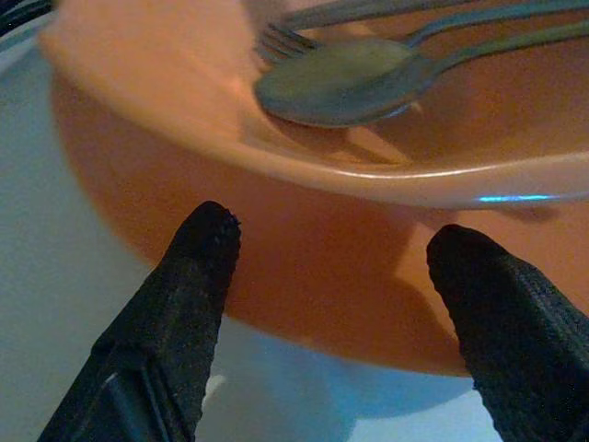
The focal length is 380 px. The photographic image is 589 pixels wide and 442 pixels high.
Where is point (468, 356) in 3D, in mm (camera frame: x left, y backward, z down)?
(-38, -80, 28)

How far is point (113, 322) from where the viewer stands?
0.203ft

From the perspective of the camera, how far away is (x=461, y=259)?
0.270 ft

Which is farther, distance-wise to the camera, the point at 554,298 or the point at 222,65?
the point at 222,65

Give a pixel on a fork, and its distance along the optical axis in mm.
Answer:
(286, 38), 149 mm

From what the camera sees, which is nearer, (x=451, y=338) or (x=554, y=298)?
(x=554, y=298)

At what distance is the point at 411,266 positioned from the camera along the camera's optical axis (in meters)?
0.10

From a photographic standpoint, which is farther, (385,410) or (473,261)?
(385,410)

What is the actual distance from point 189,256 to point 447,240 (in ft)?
0.19

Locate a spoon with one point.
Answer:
[340, 82]

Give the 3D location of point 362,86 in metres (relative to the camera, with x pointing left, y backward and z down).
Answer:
(-0.023, -0.128, -0.048)

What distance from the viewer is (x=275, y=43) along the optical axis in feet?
0.49

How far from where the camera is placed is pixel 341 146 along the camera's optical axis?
0.13 meters

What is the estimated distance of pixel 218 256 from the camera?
0.277 feet

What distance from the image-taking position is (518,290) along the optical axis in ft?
0.22

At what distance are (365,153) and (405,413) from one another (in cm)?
8.2

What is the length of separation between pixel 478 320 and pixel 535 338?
0.01m

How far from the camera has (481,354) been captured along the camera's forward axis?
0.07 meters

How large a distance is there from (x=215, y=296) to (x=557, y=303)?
0.07 m
